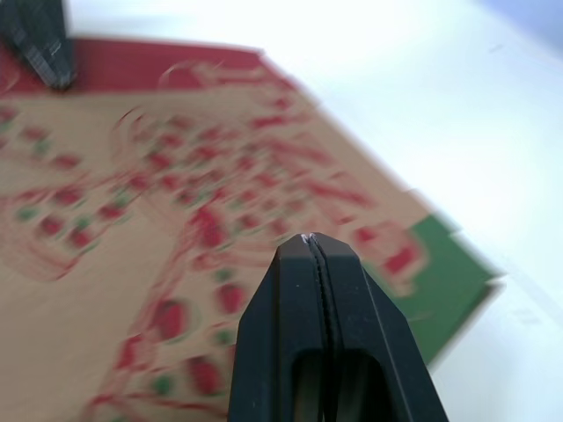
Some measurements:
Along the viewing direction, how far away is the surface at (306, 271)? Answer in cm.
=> ~7.1cm.
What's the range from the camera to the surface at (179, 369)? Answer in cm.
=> ~9.6cm.
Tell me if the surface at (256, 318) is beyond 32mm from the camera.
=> Yes.
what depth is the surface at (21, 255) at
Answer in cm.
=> ~10.3cm.
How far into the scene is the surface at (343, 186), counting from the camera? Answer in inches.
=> ~7.3in.
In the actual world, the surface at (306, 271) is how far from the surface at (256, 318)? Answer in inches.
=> ~0.6in.
